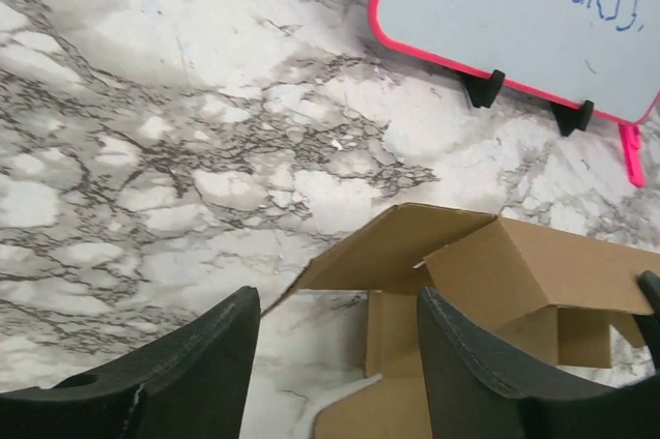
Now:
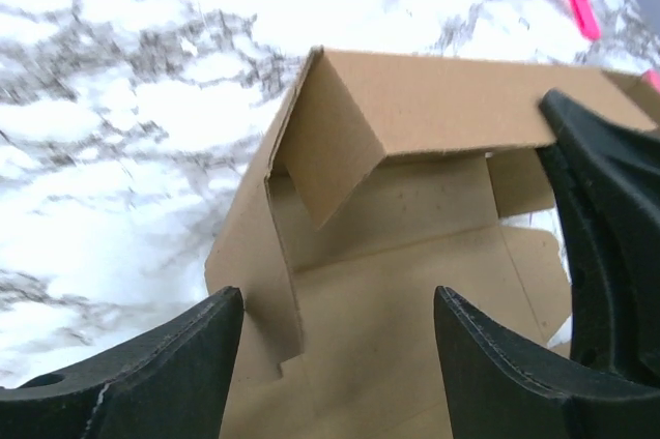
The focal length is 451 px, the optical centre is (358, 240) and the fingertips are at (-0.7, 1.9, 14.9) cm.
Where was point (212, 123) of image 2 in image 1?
[344, 210]
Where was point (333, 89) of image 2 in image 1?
[502, 244]
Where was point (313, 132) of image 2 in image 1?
[472, 265]
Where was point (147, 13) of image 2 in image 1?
[311, 111]
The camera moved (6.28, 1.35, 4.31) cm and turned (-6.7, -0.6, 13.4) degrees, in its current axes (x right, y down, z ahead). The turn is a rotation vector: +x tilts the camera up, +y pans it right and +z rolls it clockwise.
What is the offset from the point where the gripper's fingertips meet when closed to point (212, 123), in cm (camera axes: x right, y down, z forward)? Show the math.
Match in image 1: (344, 210)
Lens distortion: small
Corrected for the turn = (344, 210) rotated by (6.7, 0.6, -13.4) degrees = (336, 160)
Shift in x = 336 - 212 = 124 px
Pixels from centre = 336 - 358 = -22 px
Depth = (focal length * move right - pixels from centre * move ahead) / shift = (451 * 6.28 - (-22) * 4.31) / 124 = (2832.28 - (-94.82)) / 124 = 2927.1 / 124 = 23.6 cm
Right of the camera = (x - centre x) * depth / focal length = (212 - 358) * 23.6 / 451 = -7.6 cm
Down from the camera = (y - centre y) * depth / focal length = (123 - 240) * 23.6 / 451 = -6.1 cm
Offset = (right, down, depth) - fingertips = (-7.6, -6.1, 23.6) - (-0.7, 1.9, 14.9) = (-6.9, -8.0, 8.7) cm
If I closed now, would that point be between the fingertips? no
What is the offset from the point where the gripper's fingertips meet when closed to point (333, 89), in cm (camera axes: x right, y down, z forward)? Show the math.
Match in image 1: (502, 244)
Lens distortion: small
Corrected for the turn = (502, 244) rotated by (6.7, 0.6, -13.4) degrees = (499, 157)
Shift in x = 499 - 333 = 166 px
Pixels from centre = 499 - 358 = 141 px
Depth = (focal length * move right - pixels from centre * move ahead) / shift = (451 * 6.28 - 141 * 4.31) / 166 = (2832.28 - 607.71) / 166 = 2224.57 / 166 = 13.4 cm
Right of the camera = (x - centre x) * depth / focal length = (333 - 358) * 13.4 / 451 = -0.7 cm
Down from the camera = (y - centre y) * depth / focal length = (89 - 240) * 13.4 / 451 = -4.5 cm
Offset = (right, down, depth) - fingertips = (-0.7, -4.5, 13.4) - (-0.7, 1.9, 14.9) = (0.0, -6.4, -1.5) cm
If I closed now, would that point be between the fingertips? no
